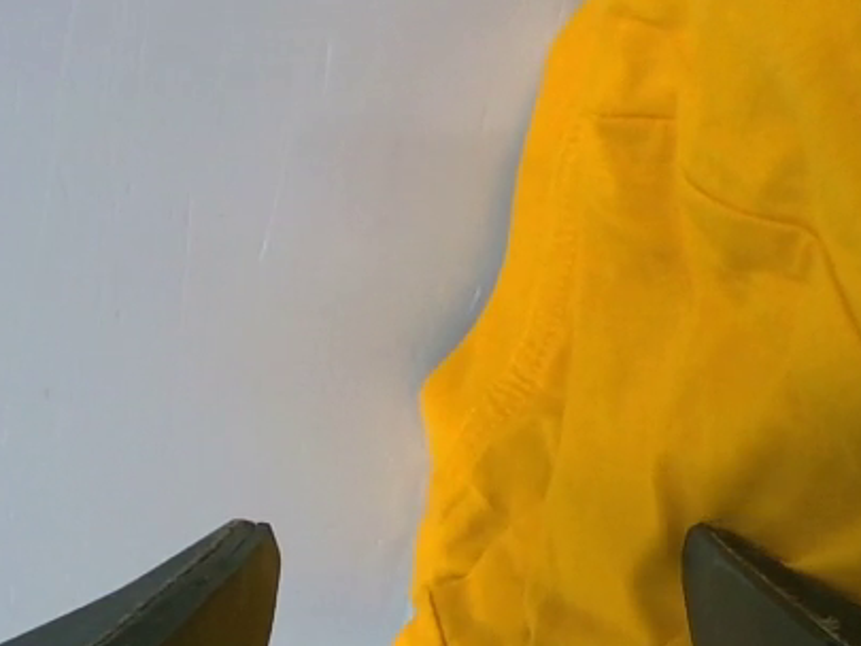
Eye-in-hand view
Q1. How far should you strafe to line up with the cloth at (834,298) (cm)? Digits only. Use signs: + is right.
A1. 5.5

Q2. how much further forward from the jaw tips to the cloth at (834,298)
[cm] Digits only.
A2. 1.7

